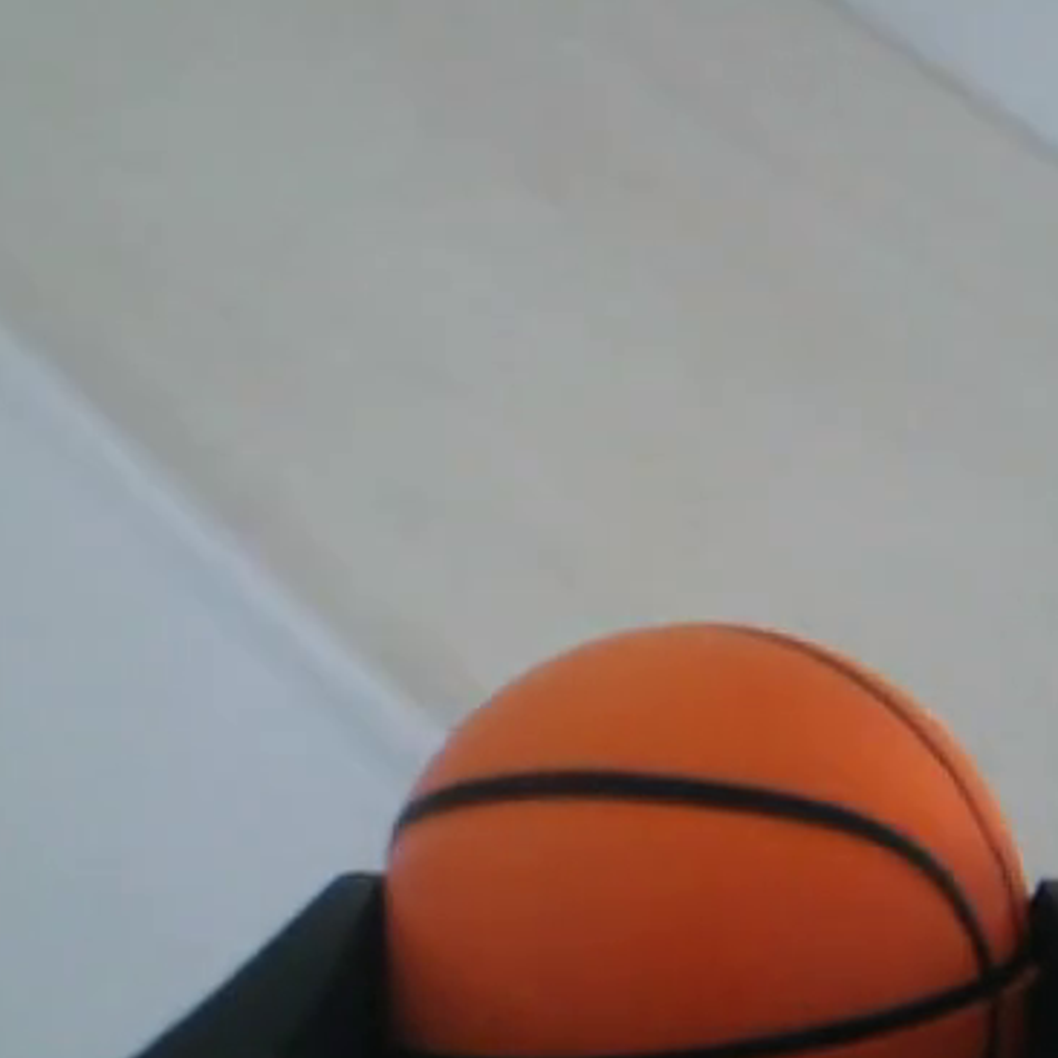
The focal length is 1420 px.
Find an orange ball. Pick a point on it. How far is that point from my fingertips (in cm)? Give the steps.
Where the fingertips would meet: pixel (712, 981), depth ~ 12.0 cm
Orange ball: pixel (706, 886), depth ~ 9.8 cm
Ahead = object depth - fingertip depth = 9.8 - 12.0 = -2.2 cm
Right of the fingertips ~ 0.0 cm
Down from the fingertips ~ -1.2 cm
Straight-line distance = sqrt(ahead**2 + right**2 + down**2) = sqrt((-2.2)**2 + 0.0**2 + (-1.2)**2) = 2.5 cm
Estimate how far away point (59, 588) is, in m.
0.31
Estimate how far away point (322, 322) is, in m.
0.35
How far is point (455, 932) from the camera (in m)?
0.10
